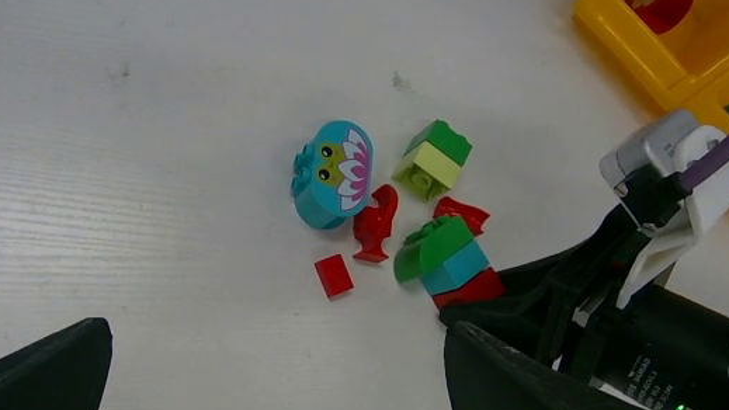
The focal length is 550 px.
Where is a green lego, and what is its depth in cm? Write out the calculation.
Position in the image: (447, 233)
Opposite edges: (394, 272), (464, 222)
Size in the image = √((464 - 394)² + (272 - 222)²) = 86 px
True size ≈ 5.4 cm
Distance = focal length × true size / size in the image = 550 × 5.4 / 86 = 34.5 cm
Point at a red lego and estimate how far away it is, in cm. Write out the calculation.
Position in the image: (372, 225)
Opposite edges: (367, 260), (380, 185)
Size in the image = √((380 - 367)² + (260 - 185)²) = 76 px
True size ≈ 5.0 cm
Distance = focal length × true size / size in the image = 550 × 5.0 / 76 = 36.2 cm
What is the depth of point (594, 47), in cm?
46.8
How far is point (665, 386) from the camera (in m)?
0.244
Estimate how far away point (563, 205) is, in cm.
42.2
